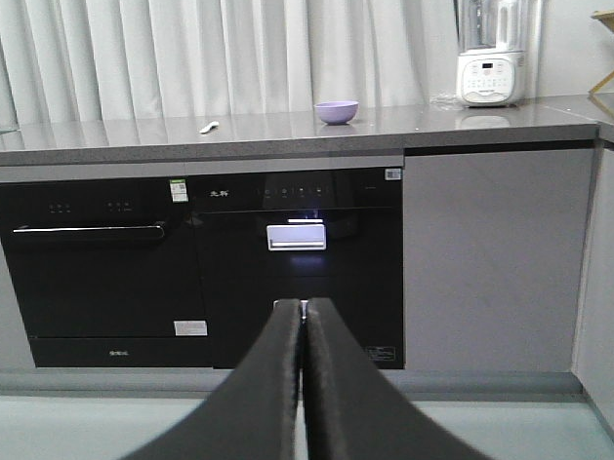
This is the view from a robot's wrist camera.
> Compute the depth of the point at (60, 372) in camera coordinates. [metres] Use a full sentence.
The estimated depth of the point at (60, 372) from the camera is 1.60 meters.
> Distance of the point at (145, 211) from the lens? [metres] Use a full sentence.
From the lens, the point at (145, 211) is about 1.37 meters away.
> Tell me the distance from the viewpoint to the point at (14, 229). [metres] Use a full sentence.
Along the camera's viewing axis, the point at (14, 229) is 1.42 meters out.
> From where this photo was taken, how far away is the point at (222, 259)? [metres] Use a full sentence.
From the lens, the point at (222, 259) is about 1.40 meters away.
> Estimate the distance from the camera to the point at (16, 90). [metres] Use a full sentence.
The point at (16, 90) appears at a camera distance of 1.96 meters.
